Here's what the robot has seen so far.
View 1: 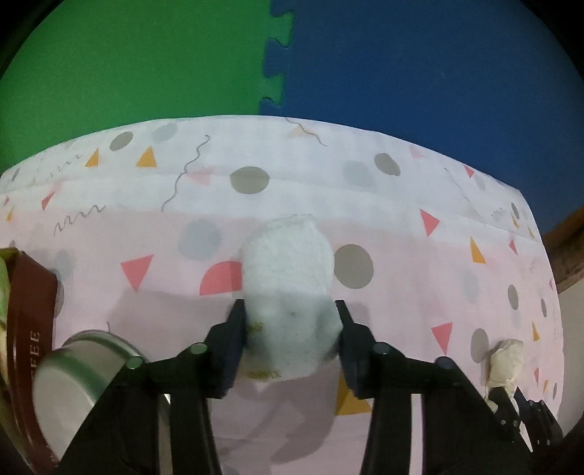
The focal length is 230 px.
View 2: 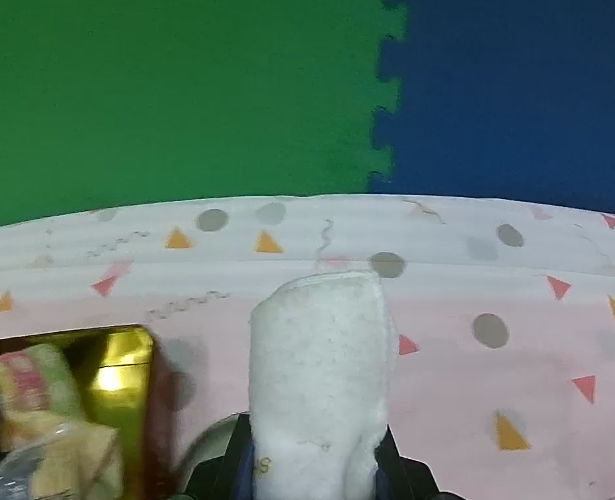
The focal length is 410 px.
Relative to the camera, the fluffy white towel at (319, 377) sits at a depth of 0.102 metres.
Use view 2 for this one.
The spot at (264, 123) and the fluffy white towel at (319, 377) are 0.321 metres apart.
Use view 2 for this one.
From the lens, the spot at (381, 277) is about 0.335 metres away.
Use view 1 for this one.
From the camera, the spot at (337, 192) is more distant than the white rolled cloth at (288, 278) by 0.074 metres.
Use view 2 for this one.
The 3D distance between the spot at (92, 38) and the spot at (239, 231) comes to 0.244 metres.
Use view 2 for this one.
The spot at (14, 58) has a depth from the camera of 0.305 metres.
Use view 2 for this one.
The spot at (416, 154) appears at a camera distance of 0.406 metres.
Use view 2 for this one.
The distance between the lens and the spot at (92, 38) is 0.309 metres.
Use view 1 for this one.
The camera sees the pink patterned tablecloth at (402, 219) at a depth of 0.178 metres.
